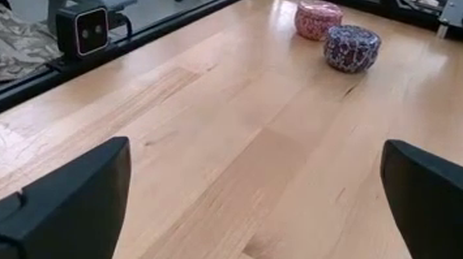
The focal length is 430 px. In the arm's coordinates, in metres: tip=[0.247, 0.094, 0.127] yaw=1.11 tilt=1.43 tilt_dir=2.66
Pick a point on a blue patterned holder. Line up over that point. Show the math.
Blue patterned holder: at (351, 47)
Going straight down, the gripper lands: below the image
Gap right in the image ≈ 0.146 m
Gap up in the image ≈ 0.349 m
Image right, in the arm's axes = (cos(yaw), sin(yaw)) = (cos(1.11), sin(1.11)) = (0.445, 0.896)
Image up, in the arm's axes = (-sin(yaw), cos(yaw)) = (-0.896, 0.445)
Move = gap right * image right + gap up * image up = 0.146 * (0.445, 0.896) + 0.349 * (-0.896, 0.445) = (-0.248, 0.286) m
Target = tip + move = (0.247, 0.094) + (-0.248, 0.286) = (-0.001, 0.380) m
Length of the move = sqrt((-0.248)^2 + 0.286^2) = 0.379 m
Lined up before the move (within 0.02 m)? 0.379 >= 0.02, so no
